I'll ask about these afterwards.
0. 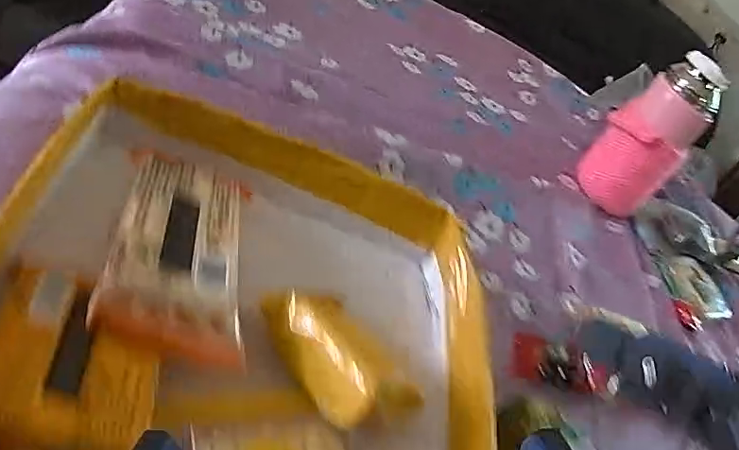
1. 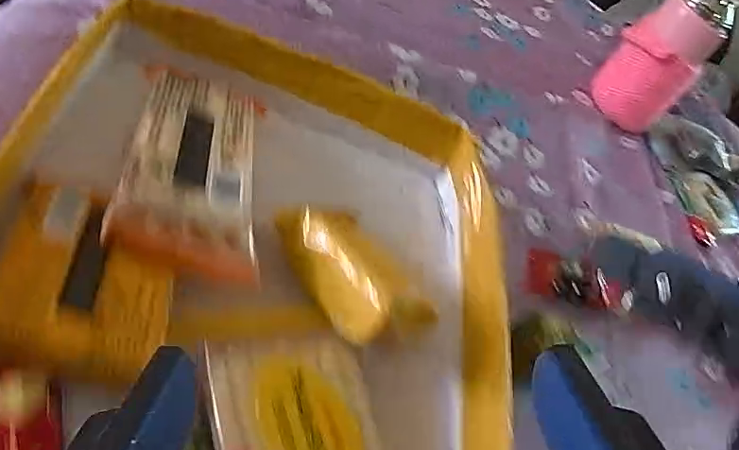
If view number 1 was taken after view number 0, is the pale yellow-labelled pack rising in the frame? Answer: yes
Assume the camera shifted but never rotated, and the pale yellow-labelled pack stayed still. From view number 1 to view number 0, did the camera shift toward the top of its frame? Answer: yes
